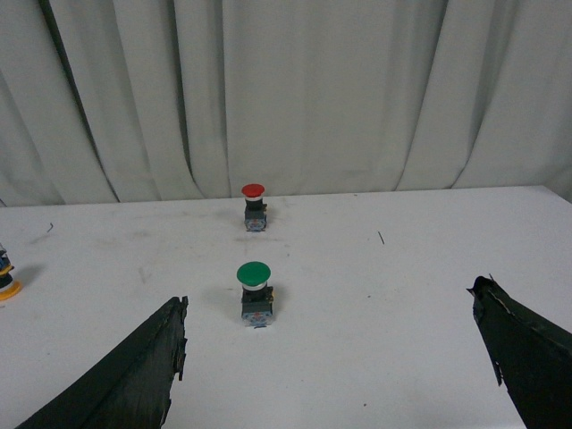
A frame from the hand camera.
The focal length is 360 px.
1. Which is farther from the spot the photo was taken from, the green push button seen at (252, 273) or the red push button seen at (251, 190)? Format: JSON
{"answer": "red push button"}
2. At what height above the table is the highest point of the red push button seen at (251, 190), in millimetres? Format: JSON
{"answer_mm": 74}
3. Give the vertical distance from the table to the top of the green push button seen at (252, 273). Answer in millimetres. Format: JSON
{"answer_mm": 79}
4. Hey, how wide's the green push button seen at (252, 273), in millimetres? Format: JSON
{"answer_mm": 37}
